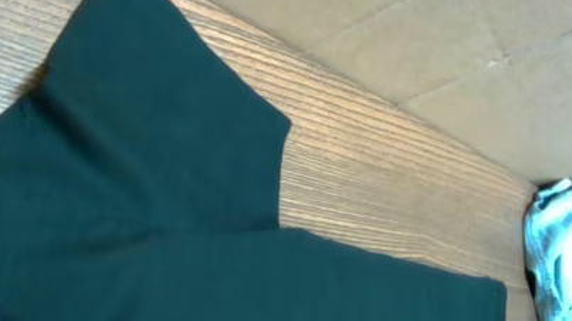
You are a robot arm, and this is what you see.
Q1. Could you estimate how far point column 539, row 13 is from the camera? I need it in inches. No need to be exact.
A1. Approximately 15 in.

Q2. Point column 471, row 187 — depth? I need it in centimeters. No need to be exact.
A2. Estimated at 60 cm.

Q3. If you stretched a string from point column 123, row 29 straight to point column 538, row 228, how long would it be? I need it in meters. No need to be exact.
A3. Straight line: 0.66 m.

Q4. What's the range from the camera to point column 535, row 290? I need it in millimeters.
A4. It's 667 mm away.

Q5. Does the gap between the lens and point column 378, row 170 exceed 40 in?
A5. Nope

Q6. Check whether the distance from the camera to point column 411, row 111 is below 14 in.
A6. Nope

